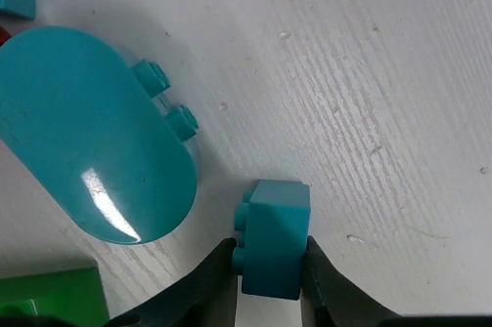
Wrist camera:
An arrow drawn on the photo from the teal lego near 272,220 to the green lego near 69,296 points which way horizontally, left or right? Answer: left
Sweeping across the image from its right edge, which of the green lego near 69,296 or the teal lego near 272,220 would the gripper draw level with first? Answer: the teal lego
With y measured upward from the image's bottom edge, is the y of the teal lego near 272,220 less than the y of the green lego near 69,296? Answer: no
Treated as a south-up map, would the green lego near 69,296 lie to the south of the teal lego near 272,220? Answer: no
